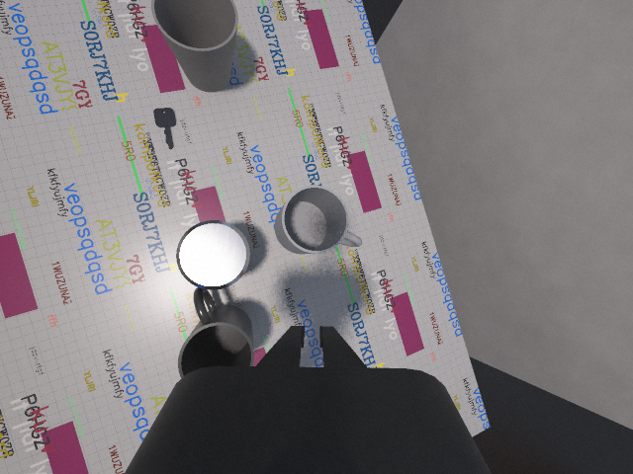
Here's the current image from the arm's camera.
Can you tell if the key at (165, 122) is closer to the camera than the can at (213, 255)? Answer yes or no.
no

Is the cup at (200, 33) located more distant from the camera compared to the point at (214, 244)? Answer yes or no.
yes

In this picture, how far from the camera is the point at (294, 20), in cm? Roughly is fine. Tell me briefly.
The point at (294, 20) is at a depth of 45 centimeters.

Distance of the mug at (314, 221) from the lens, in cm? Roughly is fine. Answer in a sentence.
From where the picture was taken, the mug at (314, 221) is about 44 centimeters away.

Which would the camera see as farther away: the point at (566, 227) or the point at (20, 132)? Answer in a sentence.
Between the point at (566, 227) and the point at (20, 132), the one lying at greater depth is the point at (566, 227).

